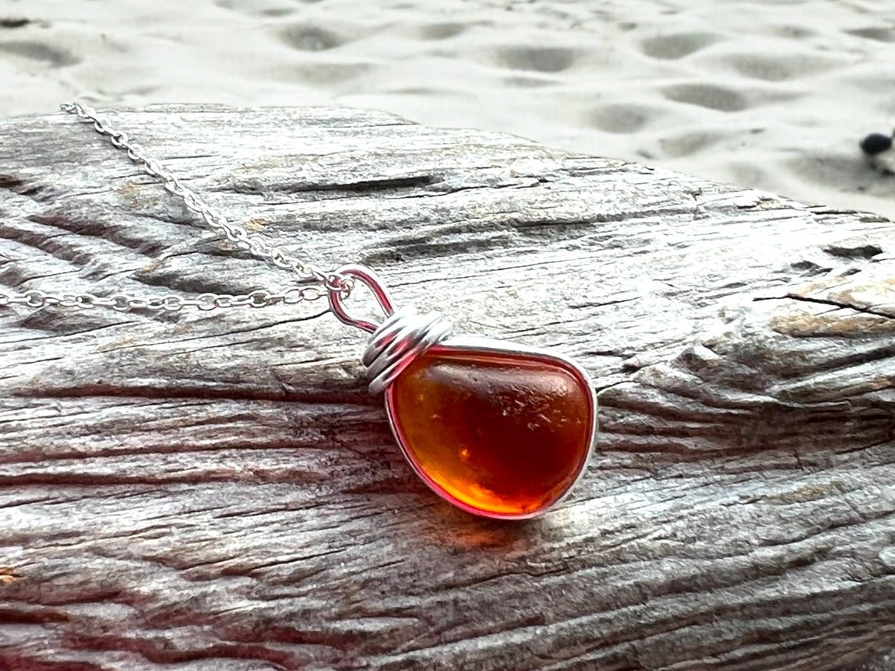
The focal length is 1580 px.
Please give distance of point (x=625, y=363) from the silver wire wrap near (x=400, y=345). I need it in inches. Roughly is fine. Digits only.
1
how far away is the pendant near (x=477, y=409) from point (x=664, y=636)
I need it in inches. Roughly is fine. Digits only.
1
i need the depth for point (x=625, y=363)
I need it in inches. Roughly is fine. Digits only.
6
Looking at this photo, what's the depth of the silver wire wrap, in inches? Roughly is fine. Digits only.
6
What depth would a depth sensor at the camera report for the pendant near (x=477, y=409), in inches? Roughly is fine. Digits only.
6
